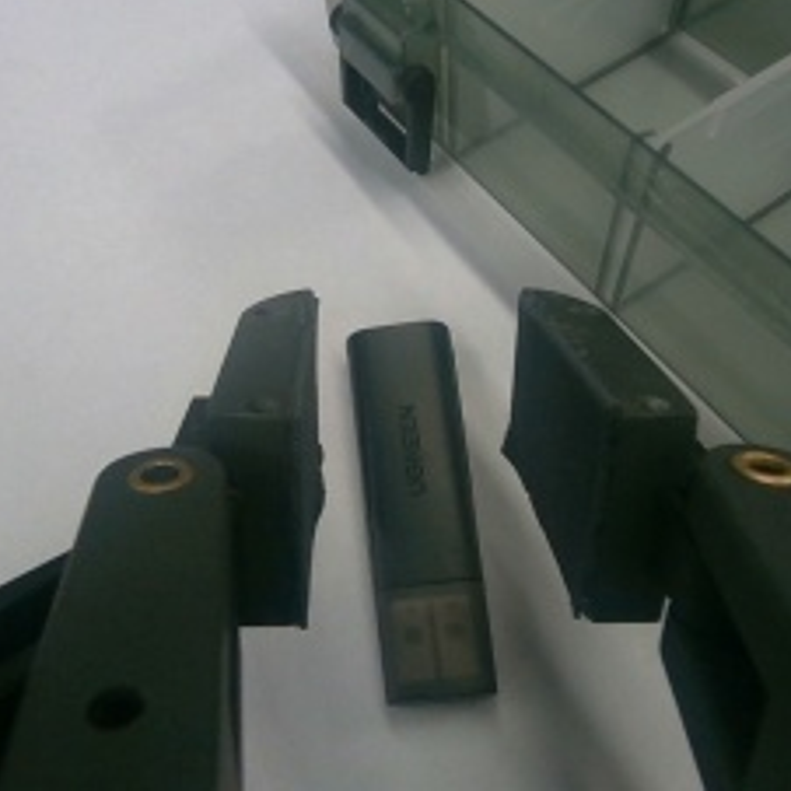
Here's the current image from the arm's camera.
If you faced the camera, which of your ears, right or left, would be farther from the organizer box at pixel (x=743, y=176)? right
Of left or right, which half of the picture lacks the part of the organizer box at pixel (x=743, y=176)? left
